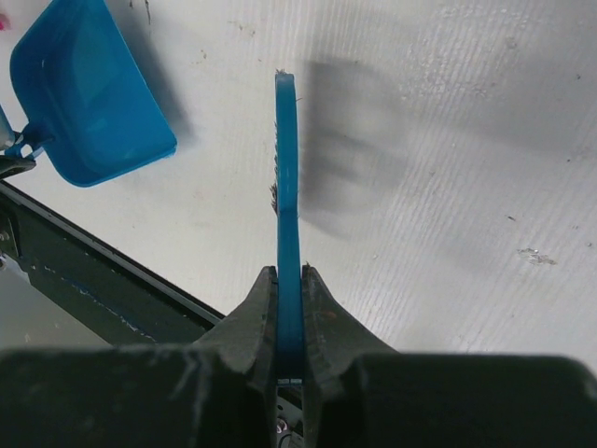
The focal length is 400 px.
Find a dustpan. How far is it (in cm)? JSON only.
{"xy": [91, 92], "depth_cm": 32.5}
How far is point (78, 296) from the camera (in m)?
0.505
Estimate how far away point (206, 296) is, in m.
0.367
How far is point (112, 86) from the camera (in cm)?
31.1
